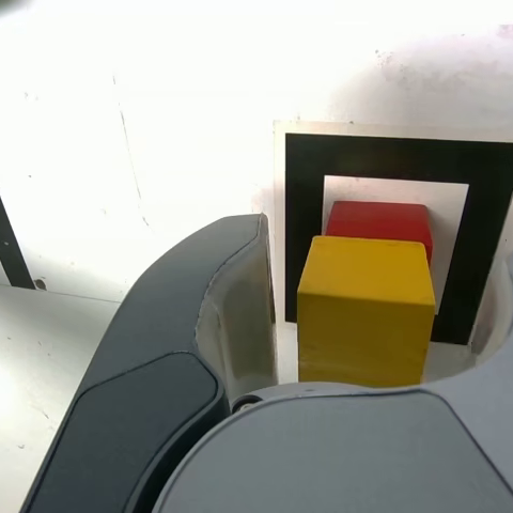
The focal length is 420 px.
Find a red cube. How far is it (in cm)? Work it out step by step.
Position in the image: (377, 218)
Opposite edges: (332, 207), (432, 237)
Size in the image = √((432 − 332)² + (237 − 207)²) = 104 px
Real size ≈ 4.5 cm
Depth = focal length × real size ÷ size in the image = 420 × 4.5 ÷ 104 = 18.2 cm
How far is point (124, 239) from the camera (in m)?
0.236
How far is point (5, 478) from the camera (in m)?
0.444
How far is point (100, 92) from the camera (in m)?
0.195
